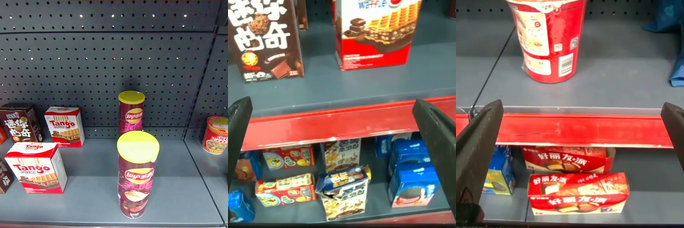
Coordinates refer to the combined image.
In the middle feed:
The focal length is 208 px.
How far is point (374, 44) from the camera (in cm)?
28.4
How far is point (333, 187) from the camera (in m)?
0.46
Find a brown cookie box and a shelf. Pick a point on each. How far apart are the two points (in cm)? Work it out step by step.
Brown cookie box: pixel (262, 38), depth ≈ 26.3 cm
Shelf: pixel (322, 88), depth ≈ 28.4 cm
Offset in the image plane ≈ 9.9 cm
Depth offset = 28.4 - 26.3 = 2.1 cm
Straight-line distance = √(offset in the image plane² + depth offset²) = √(9.9² + 2.1²) = 10.1 cm
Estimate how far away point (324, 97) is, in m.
0.27
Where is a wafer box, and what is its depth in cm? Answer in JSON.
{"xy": [376, 32], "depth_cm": 27.2}
